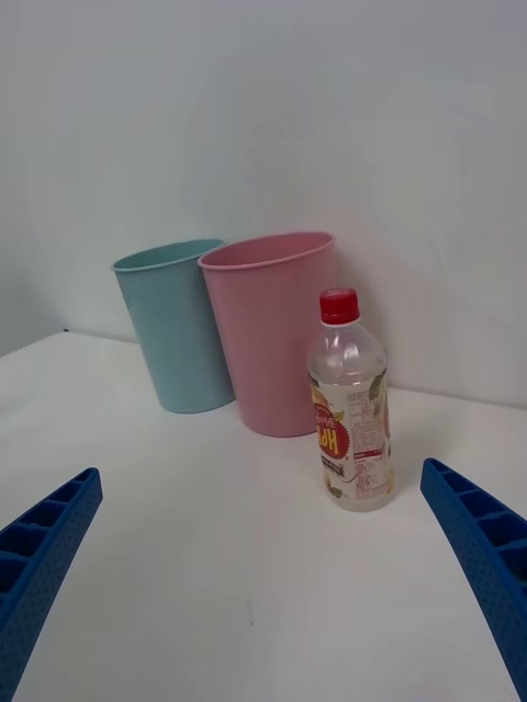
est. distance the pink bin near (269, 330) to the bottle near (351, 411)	151 mm.
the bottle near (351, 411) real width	64 mm.
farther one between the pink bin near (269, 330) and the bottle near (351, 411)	The pink bin.
